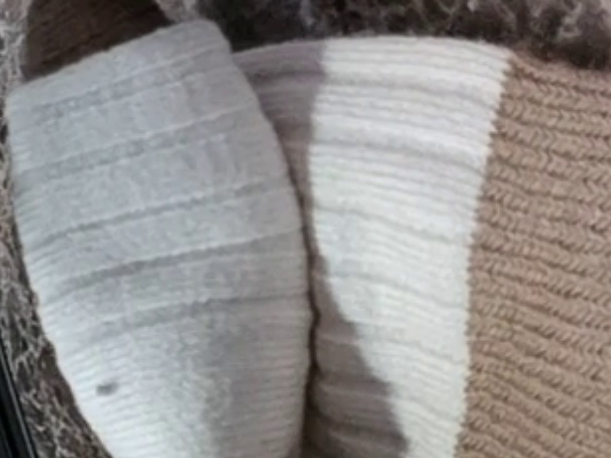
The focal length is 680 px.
What's the camera depth reading for the surface at column 247, row 56? Tell me briefly.

Depth: 8.5 cm.

Compute the depth of the surface at column 343, row 247 in camera coordinates. Tell me briefly.

Roughly 7.5 cm.

need distance the surface at column 343, row 247 to the surface at column 530, row 401
Tell me briefly.

approx 2.6 cm

What is the distance between the camera and the surface at column 120, row 114? Tell me briefly.

Roughly 7.1 cm.

How much distance lies between the surface at column 329, row 319 and the surface at column 247, row 56, point to point? Tell me briefly.

3.5 cm or so.

Quick one: depth of the surface at column 530, row 401? Tell me briefly.

6.5 cm from the camera.

